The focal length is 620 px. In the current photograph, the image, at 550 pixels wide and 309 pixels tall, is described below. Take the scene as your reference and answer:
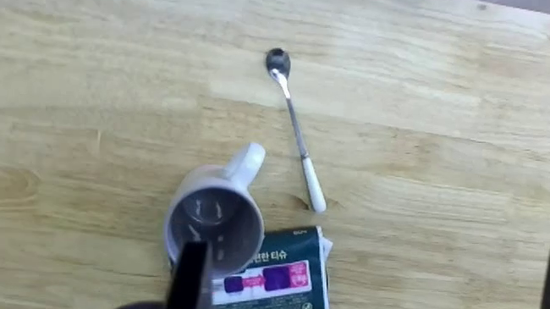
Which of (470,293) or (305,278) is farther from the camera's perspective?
(470,293)

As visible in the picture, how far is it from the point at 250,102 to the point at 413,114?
0.560 ft

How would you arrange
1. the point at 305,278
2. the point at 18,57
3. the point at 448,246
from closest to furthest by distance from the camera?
the point at 18,57
the point at 305,278
the point at 448,246

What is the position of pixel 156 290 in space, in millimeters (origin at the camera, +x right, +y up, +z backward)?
(-128, -147, -656)

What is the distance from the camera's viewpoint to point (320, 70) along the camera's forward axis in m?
0.633

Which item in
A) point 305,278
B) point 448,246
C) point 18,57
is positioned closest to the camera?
point 18,57

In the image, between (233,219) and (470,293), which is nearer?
(233,219)

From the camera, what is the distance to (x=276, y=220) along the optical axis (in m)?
0.656

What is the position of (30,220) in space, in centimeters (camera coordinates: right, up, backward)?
(-25.0, -6.8, -62.7)

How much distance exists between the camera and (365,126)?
0.648 metres

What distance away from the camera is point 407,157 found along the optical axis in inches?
25.95

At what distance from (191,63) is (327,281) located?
10.84 inches

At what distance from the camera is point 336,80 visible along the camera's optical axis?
63.6cm

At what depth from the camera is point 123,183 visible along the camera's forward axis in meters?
0.631

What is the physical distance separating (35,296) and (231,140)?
0.265 meters

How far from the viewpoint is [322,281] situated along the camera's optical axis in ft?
2.113

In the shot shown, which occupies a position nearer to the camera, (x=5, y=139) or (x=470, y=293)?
(x=5, y=139)

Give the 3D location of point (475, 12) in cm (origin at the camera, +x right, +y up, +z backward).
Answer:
(20.2, 14.3, -64.0)

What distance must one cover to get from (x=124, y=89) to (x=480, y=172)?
1.253 feet

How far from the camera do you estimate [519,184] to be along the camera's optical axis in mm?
678

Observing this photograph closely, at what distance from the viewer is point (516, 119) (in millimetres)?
665

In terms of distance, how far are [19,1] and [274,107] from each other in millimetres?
262

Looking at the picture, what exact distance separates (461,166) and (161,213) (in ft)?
1.058
